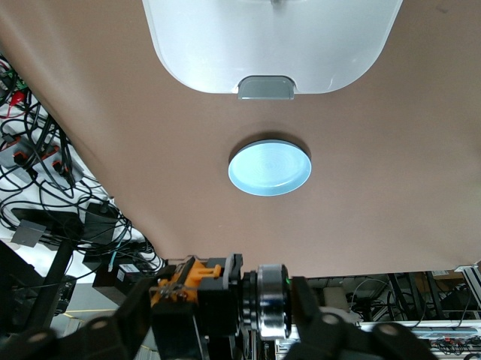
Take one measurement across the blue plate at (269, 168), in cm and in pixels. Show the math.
Real size ≈ 18.5 cm
Edge pixels: (228, 168), (310, 168)
Size in the image = 310 - 228 = 82 px
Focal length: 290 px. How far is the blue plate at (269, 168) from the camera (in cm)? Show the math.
Distance = focal length * real size / size in the image = 290 * 18.5 / 82 = 65.4 cm
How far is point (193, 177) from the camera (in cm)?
70.6
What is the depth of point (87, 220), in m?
0.864
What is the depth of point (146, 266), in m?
1.093
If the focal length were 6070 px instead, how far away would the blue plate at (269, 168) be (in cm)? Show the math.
Distance = focal length * real size / size in the image = 6070 * 18.5 / 82 = 1369.5 cm
